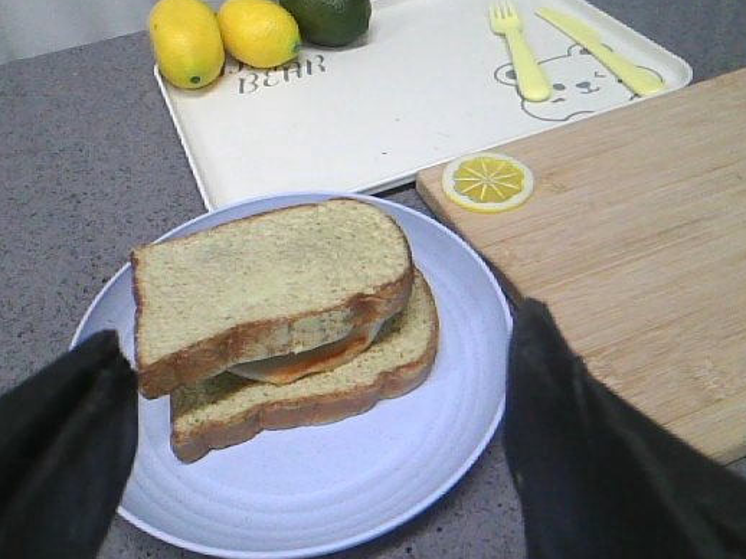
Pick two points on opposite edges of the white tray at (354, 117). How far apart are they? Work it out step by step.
Physical span ≈ 37.6 cm
Edges: (188, 155), (614, 19)
Span in pixels = √((614 - 188)² + (155 - 19)²) = 447 px
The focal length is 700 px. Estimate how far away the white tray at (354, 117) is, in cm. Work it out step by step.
Depth = focal length × physical span / span in pixels = 700 × 37.6 / 447 = 58.9 cm
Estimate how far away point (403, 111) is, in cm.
54.9
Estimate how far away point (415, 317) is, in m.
0.367
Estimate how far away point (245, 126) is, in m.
0.556
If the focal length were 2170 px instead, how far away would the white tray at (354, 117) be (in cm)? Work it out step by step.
Depth = focal length × physical span / span in pixels = 2170 × 37.6 / 447 = 182.5 cm
